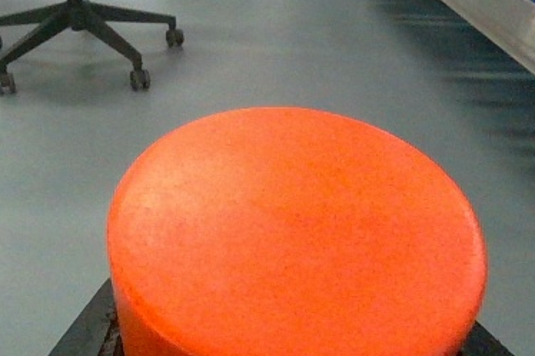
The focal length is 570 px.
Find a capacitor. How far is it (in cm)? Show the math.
Pixel: (298, 245)
Endpoints: (115, 303), (481, 303)
Size in pixels = 481 - 115 = 366 px
Real size: about 4.0 cm
Depth = focal length * real size / size in pixels = 570 * 4.0 / 366 = 6.2 cm
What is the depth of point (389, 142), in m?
0.075
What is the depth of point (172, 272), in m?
0.062
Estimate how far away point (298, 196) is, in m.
0.067
